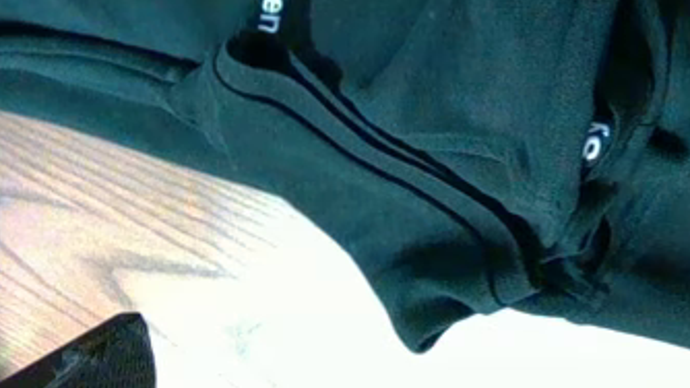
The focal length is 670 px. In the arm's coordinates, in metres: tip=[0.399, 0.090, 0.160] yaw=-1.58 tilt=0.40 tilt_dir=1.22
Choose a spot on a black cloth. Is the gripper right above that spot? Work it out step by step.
Black cloth: at (569, 91)
Going straight down, the gripper lands at: (590, 129)
Gap right in the image ~ -0.007 m
Gap up in the image ~ 0.012 m
Image right, in the arm's axes = (cos(yaw), sin(yaw)) = (cos(-1.58), sin(-1.58)) = (-0.009, -1.000)
Image up, in the arm's axes = (-sin(yaw), cos(yaw)) = (1.000, -0.009)
Move = gap right * image right + gap up * image up = -0.007 * (-0.009, -1.000) + 0.012 * (1.000, -0.009) = (0.012, 0.007) m
New position = tip + move = (0.399, 0.090) + (0.012, 0.007) = (0.411, 0.097) m
Distance to move = sqrt(0.012**2 + 0.007**2) = 0.014 m
Lined up (within 0.02 m)? 0.014 < 0.02, so yes
